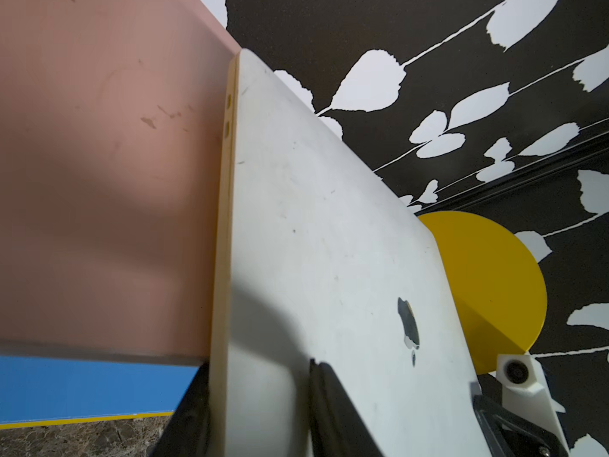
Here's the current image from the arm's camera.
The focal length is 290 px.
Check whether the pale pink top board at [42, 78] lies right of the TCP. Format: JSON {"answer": false}
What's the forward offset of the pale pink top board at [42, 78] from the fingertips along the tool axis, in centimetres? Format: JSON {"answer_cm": 3.4}
